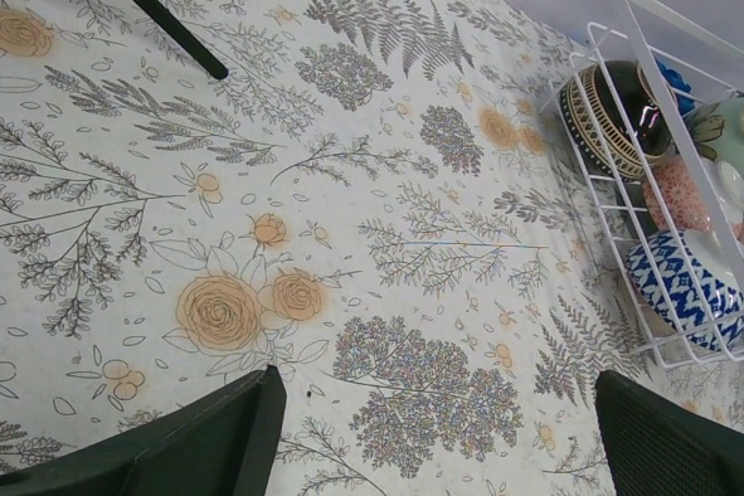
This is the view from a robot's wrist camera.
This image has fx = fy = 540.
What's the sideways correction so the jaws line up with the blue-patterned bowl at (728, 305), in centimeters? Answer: right by 21.8
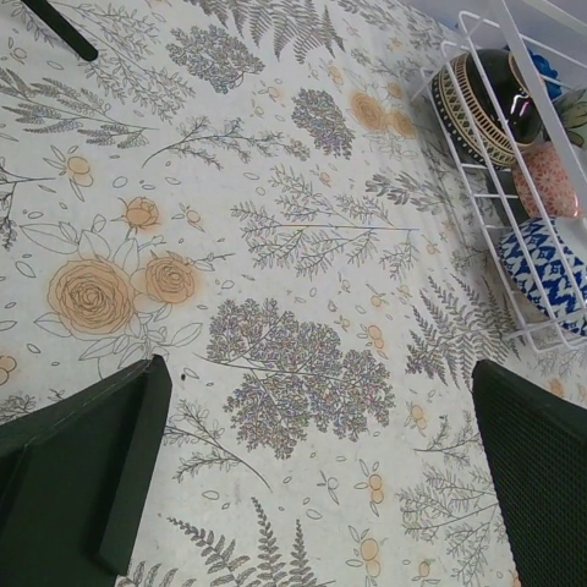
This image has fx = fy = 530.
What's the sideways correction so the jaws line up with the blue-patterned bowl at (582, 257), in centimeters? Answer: right by 20.1
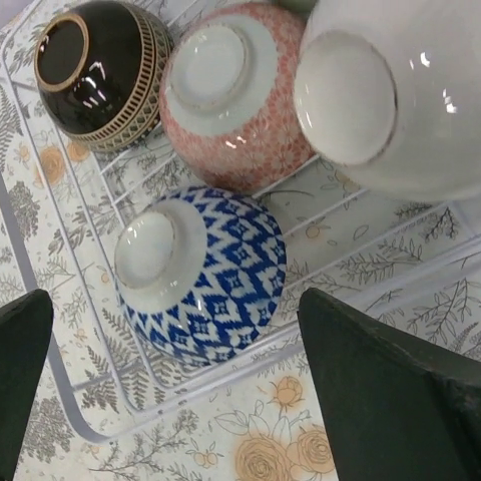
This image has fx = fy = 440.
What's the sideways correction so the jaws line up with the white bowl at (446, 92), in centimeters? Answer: right by 9.0
